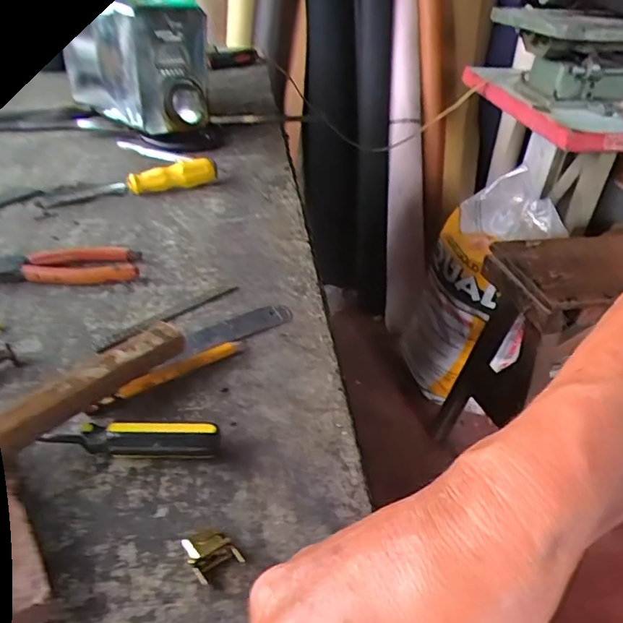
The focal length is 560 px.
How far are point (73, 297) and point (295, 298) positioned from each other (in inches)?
7.72

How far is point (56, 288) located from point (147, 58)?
39.2 centimetres

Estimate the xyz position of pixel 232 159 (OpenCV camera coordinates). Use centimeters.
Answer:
(-10.9, -20.9, 77.3)

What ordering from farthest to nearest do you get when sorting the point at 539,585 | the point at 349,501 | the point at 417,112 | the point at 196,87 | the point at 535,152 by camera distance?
the point at 417,112, the point at 535,152, the point at 196,87, the point at 349,501, the point at 539,585

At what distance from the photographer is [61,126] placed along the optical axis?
2.910 feet

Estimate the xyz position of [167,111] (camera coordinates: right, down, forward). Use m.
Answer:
(-0.199, -0.276, 0.776)

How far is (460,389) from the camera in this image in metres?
1.307

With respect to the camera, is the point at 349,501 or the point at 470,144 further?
the point at 470,144

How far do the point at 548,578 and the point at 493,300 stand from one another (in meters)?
1.222

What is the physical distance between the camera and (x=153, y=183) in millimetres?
675

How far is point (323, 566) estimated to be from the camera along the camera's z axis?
0.174 m

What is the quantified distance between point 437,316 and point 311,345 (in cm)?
111.0

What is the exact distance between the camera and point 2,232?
0.585m

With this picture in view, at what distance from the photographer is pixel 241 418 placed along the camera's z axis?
383 mm

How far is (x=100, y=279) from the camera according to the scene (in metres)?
0.512

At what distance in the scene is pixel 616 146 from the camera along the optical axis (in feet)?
3.691

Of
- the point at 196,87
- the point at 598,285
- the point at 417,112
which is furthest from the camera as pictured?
the point at 417,112

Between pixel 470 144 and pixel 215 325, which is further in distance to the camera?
pixel 470 144

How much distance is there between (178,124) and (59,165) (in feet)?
0.564

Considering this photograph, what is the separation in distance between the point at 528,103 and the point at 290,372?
1.132 m

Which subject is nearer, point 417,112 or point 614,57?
point 614,57

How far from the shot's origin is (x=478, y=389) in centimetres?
128.8

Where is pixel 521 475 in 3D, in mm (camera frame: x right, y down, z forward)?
(60, 47, 161)
